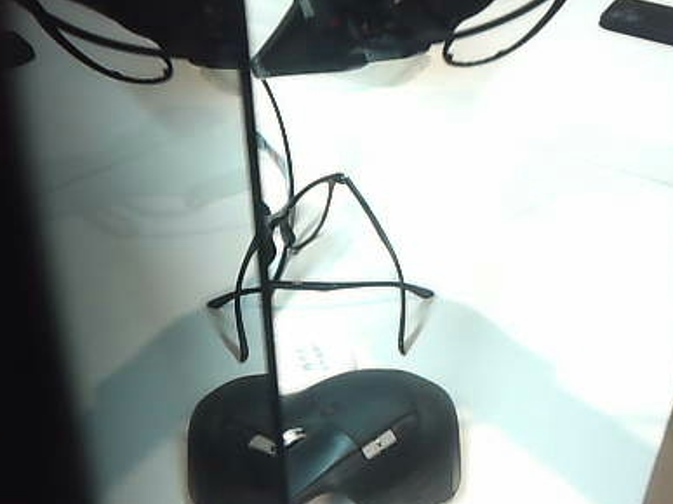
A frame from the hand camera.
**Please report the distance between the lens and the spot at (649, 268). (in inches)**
about 21.7in

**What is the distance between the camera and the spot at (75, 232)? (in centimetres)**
about 53.8cm

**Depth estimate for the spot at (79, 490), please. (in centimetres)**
about 37.9cm

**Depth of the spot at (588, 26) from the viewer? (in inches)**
about 35.2in

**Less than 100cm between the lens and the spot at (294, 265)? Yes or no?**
yes

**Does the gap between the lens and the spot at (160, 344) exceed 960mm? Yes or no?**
no

